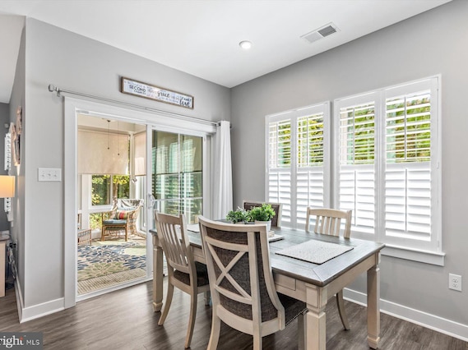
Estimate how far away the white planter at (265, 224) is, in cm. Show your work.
Endpoints: (254, 222), (271, 222)
Actual size ≈ 14.2 cm
Size in pixels = 271 − 254 = 17 px
Focal length ≈ 260 px
Distance = focal length × actual size / size in pixels = 260 × 14.2 / 17 = 217.2 cm
